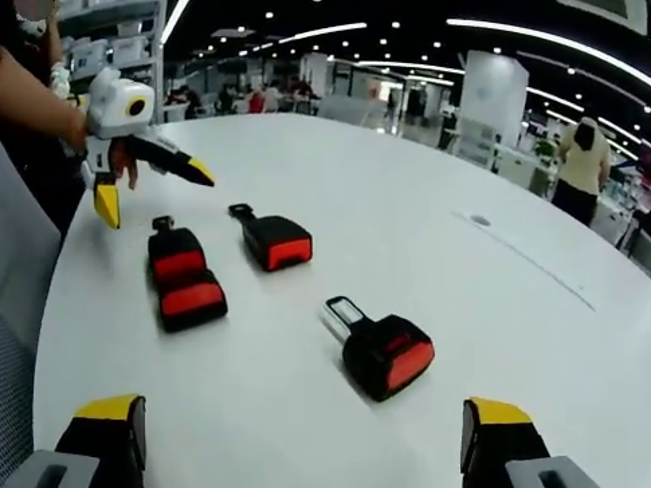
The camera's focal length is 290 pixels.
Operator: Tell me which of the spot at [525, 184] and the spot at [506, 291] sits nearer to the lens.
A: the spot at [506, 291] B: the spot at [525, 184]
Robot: A
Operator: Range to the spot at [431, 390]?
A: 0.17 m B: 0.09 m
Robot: A
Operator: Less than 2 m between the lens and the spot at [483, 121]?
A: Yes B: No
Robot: B
